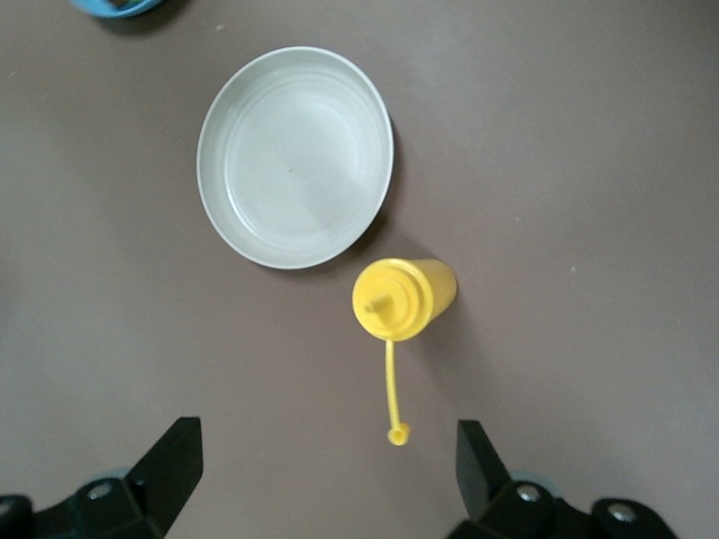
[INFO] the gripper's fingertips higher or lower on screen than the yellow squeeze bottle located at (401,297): Lower
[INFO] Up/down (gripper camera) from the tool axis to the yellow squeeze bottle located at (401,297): Up
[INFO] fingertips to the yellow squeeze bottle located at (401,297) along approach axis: 78 mm
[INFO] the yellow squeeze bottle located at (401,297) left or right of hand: Right
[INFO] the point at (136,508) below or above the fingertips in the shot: Below
